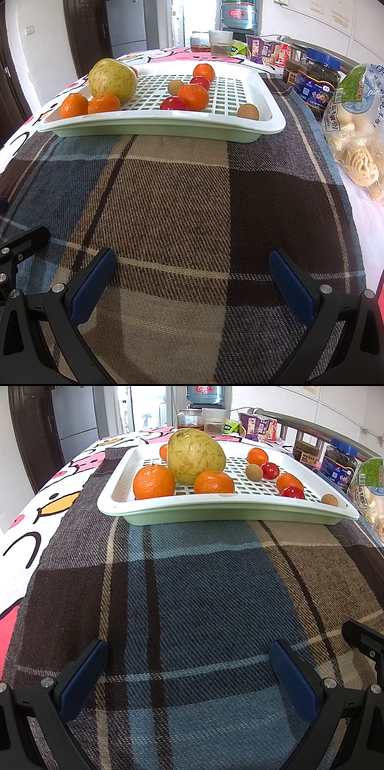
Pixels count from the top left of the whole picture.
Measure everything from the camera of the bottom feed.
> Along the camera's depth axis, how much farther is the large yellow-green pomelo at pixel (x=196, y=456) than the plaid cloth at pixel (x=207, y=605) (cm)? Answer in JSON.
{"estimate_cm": 4.3}
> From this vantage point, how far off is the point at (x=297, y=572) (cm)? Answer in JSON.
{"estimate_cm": 15.0}
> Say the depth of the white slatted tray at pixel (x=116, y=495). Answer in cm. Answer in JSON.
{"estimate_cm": 17.4}
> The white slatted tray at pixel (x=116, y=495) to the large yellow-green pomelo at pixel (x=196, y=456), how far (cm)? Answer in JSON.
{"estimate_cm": 9.2}
